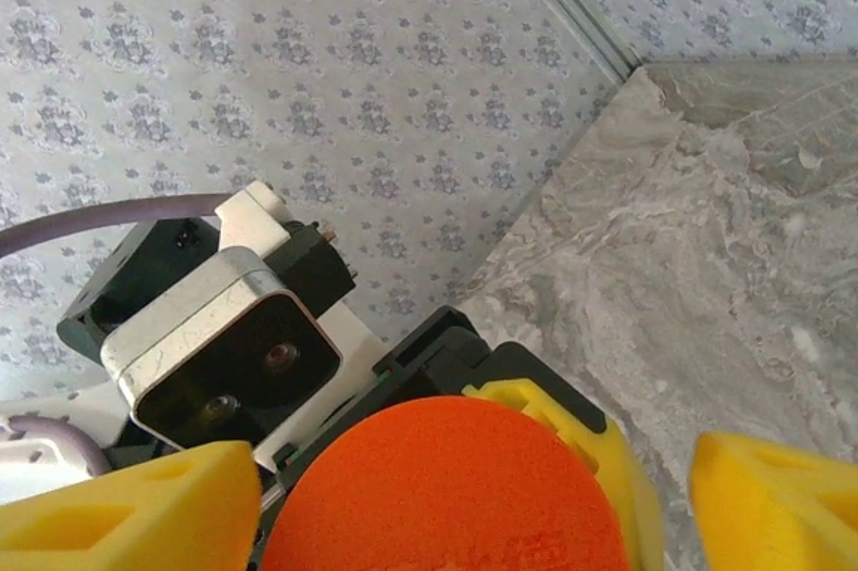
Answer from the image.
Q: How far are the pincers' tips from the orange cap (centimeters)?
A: 1.7 centimeters
